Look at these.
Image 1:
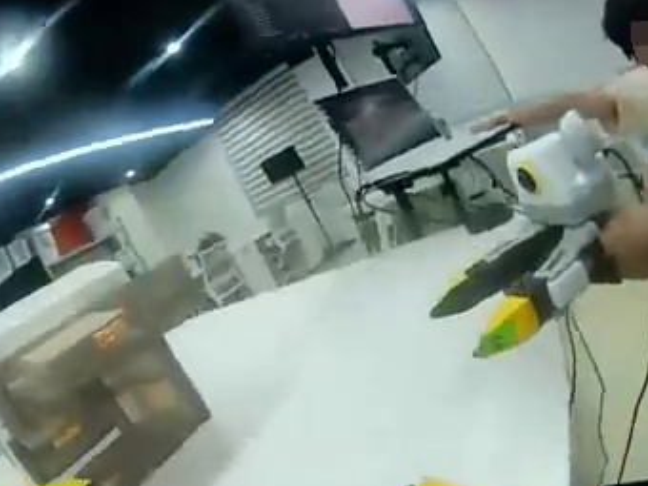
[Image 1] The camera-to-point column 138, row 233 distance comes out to 553 cm.
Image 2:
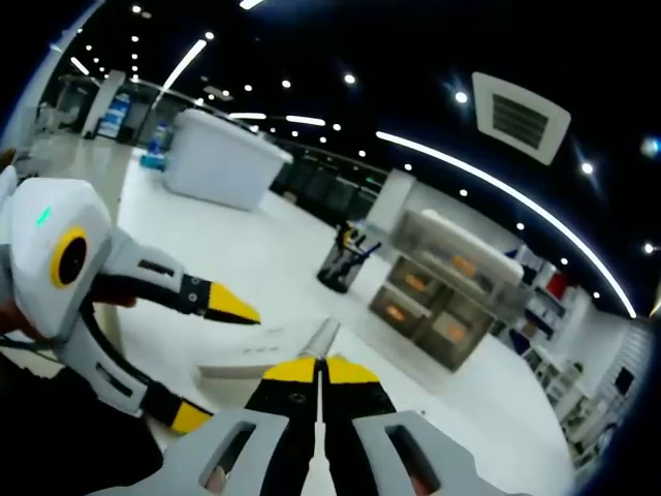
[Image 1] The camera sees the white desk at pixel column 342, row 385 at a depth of 41 cm.
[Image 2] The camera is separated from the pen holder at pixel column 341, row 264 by 45 cm.
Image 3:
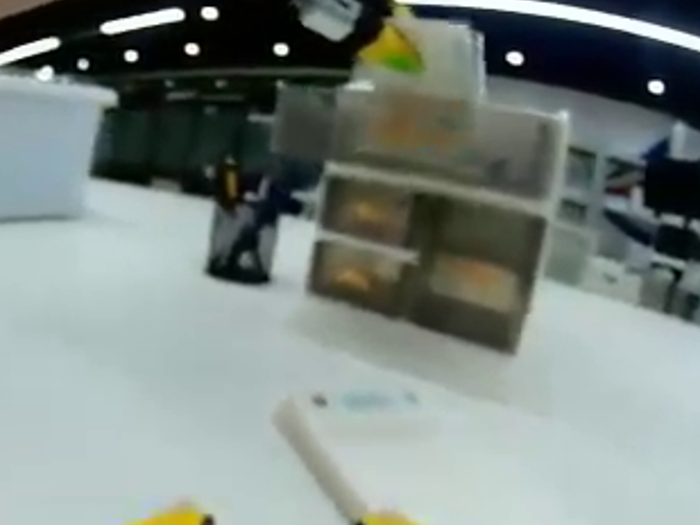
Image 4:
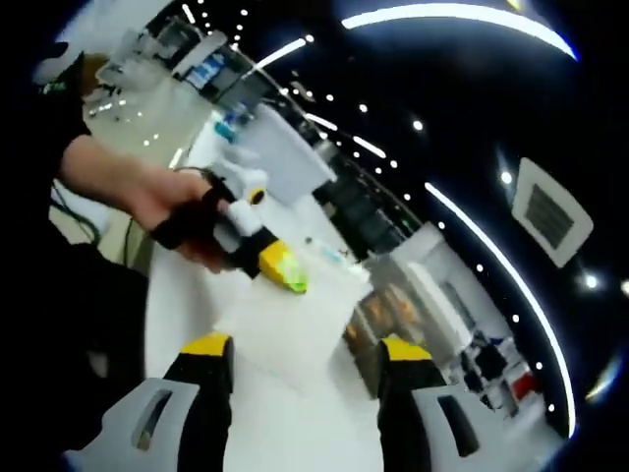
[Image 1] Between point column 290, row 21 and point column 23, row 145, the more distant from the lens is point column 23, row 145.
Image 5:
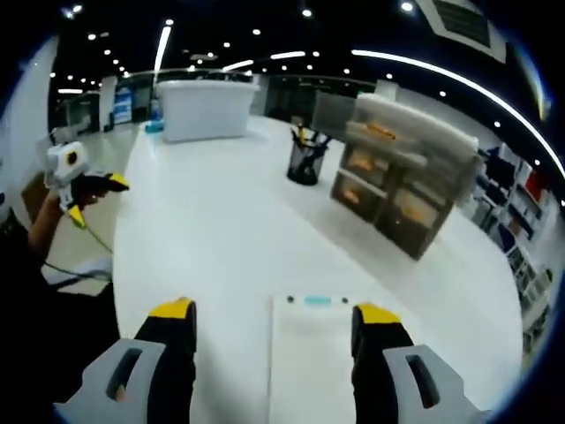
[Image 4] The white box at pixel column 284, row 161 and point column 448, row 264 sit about 533 cm from each other.
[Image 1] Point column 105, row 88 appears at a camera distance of 323 cm.
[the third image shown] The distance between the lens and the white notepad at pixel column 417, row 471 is 20 cm.
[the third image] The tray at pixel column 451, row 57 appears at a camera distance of 32 cm.
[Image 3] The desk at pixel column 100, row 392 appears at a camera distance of 23 cm.
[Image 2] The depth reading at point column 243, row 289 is 29 cm.
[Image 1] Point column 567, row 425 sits 21 cm from the camera.
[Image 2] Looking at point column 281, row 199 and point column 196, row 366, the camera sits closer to point column 196, row 366.
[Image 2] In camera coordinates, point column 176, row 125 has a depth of 49 cm.
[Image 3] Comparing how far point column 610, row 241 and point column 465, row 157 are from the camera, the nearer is point column 465, row 157.
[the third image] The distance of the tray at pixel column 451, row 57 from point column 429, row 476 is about 28 cm.
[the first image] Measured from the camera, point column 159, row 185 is 588 cm away.
